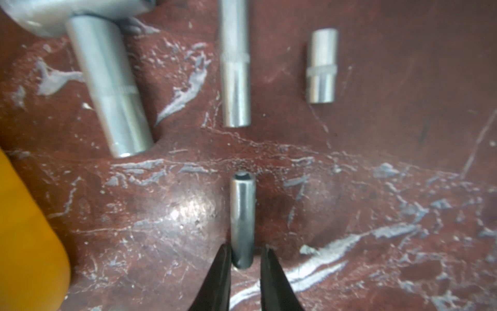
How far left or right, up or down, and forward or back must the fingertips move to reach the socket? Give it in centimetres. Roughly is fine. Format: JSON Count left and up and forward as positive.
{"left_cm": 0, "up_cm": 2, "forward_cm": 0}
